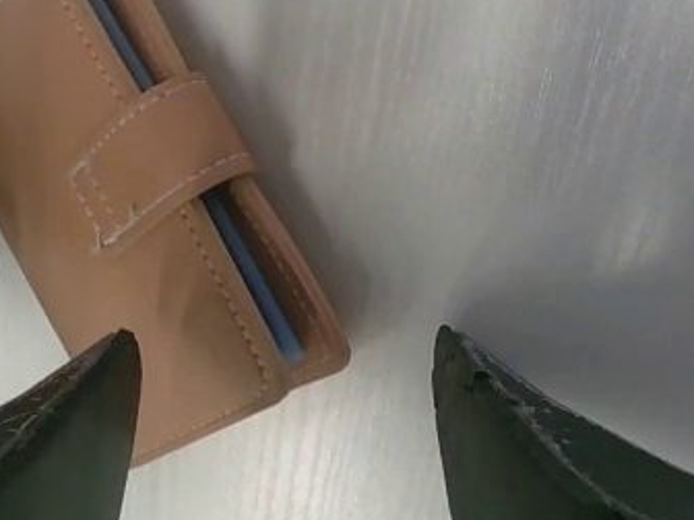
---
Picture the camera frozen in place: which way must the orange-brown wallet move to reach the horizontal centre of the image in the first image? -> Right.
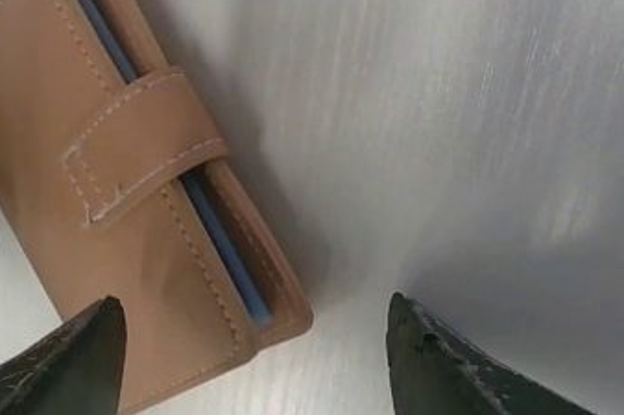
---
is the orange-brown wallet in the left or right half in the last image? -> Left.
